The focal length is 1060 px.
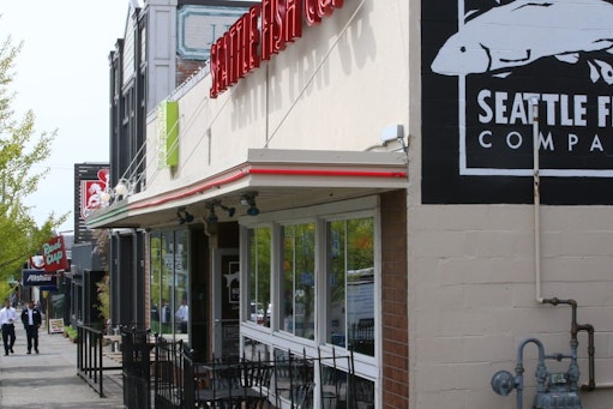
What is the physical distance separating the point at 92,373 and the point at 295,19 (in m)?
10.3

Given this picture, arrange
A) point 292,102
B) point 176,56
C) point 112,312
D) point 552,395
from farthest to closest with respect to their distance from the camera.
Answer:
point 112,312 → point 176,56 → point 292,102 → point 552,395

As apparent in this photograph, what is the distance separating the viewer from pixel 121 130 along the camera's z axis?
1182 inches

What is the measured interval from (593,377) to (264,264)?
581 cm

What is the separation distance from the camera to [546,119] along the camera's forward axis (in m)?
9.28

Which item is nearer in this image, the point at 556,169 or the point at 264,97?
the point at 556,169

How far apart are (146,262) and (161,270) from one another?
2420 millimetres

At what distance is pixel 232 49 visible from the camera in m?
14.7

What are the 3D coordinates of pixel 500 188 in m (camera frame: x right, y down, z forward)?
(1.67, -0.13, 9.14)

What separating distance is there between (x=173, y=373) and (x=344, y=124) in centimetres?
297

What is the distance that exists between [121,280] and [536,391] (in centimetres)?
2117

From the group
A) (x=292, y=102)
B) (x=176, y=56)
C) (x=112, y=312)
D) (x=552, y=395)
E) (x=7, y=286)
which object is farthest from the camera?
(x=7, y=286)

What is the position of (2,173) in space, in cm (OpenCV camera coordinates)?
(-545, -56, 1918)

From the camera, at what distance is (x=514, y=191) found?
918 centimetres

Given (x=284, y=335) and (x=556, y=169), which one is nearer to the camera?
(x=556, y=169)

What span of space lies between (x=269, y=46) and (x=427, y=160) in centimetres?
432

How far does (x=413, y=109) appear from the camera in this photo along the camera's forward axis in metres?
8.97

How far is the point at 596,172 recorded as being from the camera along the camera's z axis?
9.38 m

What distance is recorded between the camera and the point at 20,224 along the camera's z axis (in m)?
21.4

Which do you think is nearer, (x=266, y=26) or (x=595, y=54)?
(x=595, y=54)

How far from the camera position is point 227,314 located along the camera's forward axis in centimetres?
1749

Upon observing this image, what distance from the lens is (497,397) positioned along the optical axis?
9.03m

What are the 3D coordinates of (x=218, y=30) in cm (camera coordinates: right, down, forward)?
(-207, -411, 2515)
